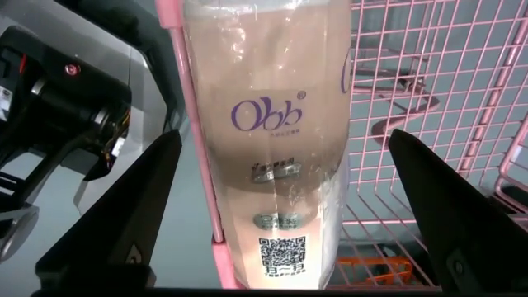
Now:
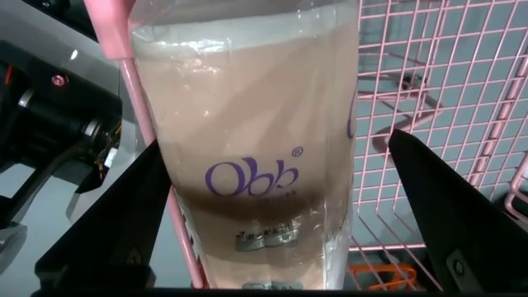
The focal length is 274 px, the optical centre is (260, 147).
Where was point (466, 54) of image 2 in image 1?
[458, 44]
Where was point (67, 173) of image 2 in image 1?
[74, 162]
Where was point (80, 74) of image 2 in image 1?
[92, 64]
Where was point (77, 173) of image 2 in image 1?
[84, 163]
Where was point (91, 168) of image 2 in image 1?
[98, 158]
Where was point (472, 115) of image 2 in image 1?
[463, 101]
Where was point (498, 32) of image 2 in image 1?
[487, 24]
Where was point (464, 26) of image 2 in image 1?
[456, 17]
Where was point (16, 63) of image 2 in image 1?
[31, 53]
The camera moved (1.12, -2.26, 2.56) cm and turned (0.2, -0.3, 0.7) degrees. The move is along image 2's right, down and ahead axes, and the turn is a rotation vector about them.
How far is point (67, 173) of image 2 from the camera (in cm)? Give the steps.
Same point in image 1: (74, 162)
Lens distortion: small
Corrected for the turn = (74, 162) rotated by (-0.2, 0.3, -0.7) degrees = (76, 165)
Disparity in x = 76 - 67 = 9 px, too small to triangulate
Depth by eye ≈ 84.5 cm
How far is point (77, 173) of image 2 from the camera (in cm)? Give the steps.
Same point in image 1: (84, 163)
Lens distortion: small
Corrected for the turn = (84, 163) rotated by (-0.2, 0.3, -0.7) degrees = (86, 166)
Disparity in x = 86 - 77 = 9 px, too small to triangulate
Depth by eye ≈ 84.5 cm
